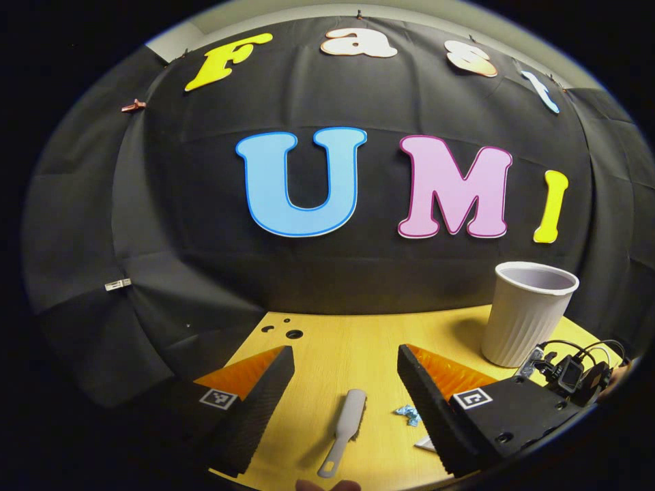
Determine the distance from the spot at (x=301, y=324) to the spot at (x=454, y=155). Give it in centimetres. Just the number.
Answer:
68.4
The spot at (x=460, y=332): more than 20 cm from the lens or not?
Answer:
Yes
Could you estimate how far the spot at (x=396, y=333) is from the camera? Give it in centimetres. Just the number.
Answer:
56.0
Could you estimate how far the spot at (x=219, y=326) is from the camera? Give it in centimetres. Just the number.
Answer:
62.8
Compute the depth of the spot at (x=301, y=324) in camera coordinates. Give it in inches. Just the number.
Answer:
24.8
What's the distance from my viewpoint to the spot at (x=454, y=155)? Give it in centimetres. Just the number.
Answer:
41.5
